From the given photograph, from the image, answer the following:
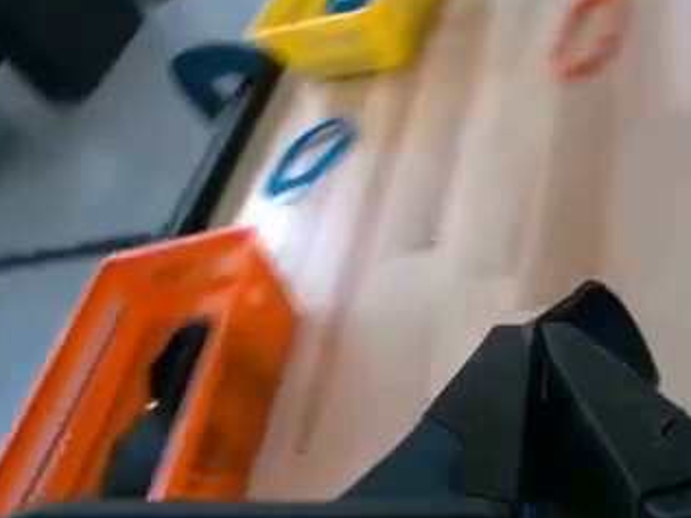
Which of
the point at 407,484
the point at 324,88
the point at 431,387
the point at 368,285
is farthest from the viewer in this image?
the point at 324,88

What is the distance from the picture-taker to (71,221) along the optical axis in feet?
9.098

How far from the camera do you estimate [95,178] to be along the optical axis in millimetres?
2906

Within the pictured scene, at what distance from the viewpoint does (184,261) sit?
0.397 meters

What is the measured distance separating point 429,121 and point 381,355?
16.5 cm

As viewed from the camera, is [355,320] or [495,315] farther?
[355,320]

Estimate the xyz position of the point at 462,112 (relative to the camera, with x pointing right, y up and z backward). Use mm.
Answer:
(72, 90, -427)

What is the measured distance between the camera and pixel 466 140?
40.6cm

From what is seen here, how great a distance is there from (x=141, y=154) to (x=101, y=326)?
8.306ft

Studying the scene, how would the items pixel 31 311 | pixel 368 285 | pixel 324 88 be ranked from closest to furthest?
pixel 368 285 → pixel 324 88 → pixel 31 311

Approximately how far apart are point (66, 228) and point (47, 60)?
101.9 cm

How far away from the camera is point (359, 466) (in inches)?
12.33

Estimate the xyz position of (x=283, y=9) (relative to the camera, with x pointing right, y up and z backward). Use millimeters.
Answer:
(-44, 186, -537)

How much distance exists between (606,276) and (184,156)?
2.451m

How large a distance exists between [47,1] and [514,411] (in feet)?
12.095

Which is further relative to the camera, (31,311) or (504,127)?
(31,311)

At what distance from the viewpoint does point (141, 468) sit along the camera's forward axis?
1.099ft

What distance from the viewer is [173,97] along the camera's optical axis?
3008 mm

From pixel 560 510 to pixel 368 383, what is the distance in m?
0.256

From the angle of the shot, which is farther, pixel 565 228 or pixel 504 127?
pixel 504 127

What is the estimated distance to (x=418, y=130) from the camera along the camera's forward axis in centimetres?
43.9

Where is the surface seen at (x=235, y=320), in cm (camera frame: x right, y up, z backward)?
(-4.8, -2.8, -34.0)

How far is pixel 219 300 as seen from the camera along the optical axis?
412 mm
